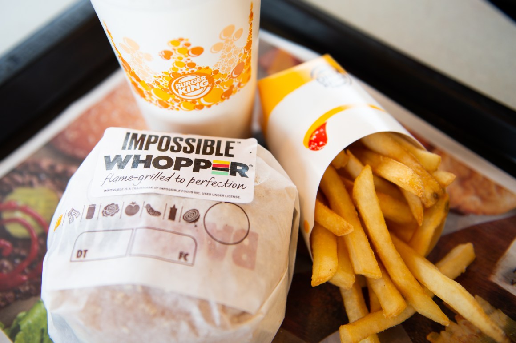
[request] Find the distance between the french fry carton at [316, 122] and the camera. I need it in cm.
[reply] I'd estimate 26.0cm.
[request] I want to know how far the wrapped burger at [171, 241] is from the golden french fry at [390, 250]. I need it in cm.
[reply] Around 10.3cm.
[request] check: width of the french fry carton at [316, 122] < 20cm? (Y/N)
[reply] Y
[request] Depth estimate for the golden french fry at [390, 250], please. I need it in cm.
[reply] 22.7cm or so.
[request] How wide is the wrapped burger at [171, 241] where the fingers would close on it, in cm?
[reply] It measures about 11.5cm.
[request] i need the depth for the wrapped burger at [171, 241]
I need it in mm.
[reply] I'd say 207mm.
